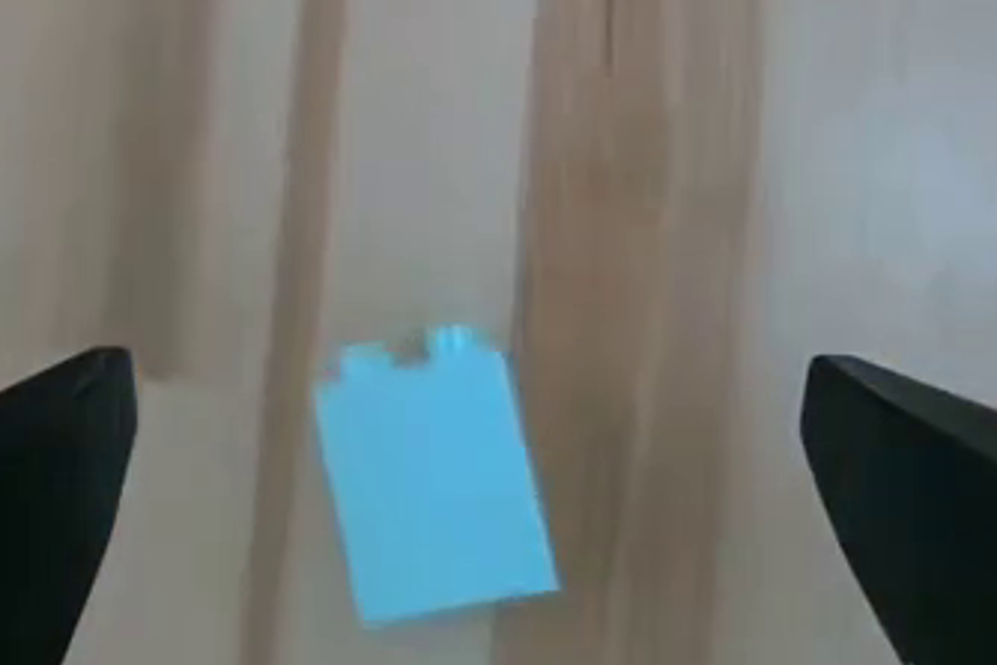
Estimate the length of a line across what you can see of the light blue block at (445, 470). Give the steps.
True size ≈ 3.2 cm
Endpoints: (331, 497), (526, 452)
Size in the image = sqrt((526 - 331)^2 + (497 - 452)^2) = 200 px
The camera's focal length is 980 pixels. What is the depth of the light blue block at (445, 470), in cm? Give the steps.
Depth = focal length * true size / size in the image = 980 * 3.2 / 200 = 15.7 cm
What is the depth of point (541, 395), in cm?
17.1
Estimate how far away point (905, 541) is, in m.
0.09
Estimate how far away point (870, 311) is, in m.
0.16
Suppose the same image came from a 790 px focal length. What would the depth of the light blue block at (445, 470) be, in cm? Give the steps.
Depth = focal length * true size / size in the image = 790 * 3.2 / 200 = 12.6 cm
